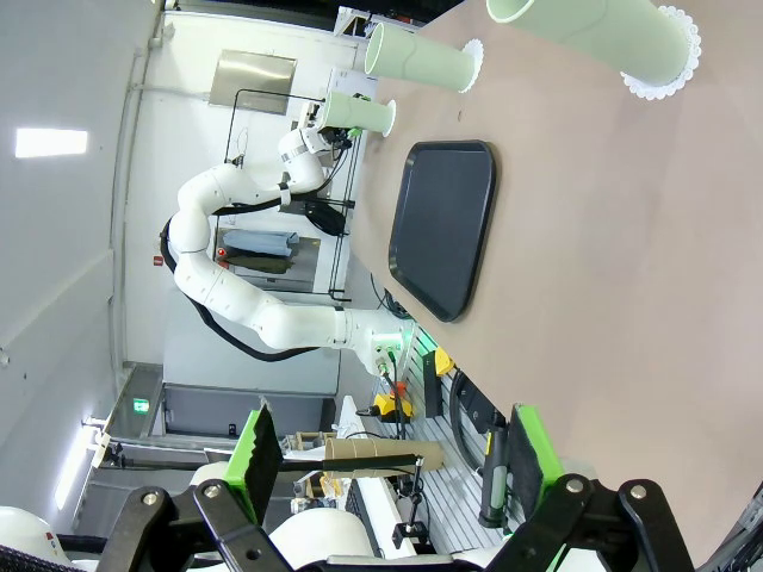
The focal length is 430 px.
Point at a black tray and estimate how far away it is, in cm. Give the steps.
Position in the image: (448, 175)
Edges: (424, 305), (456, 142)
Span in the image = √((456 − 424)² + (305 − 142)²) = 166 px
True span ≈ 26.4 cm
Distance from the camera = focal length × true span / span in the image = 430 × 26.4 / 166 = 68.4 cm
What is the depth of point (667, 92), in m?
0.280
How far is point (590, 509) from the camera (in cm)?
9.0
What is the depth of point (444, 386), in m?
0.939
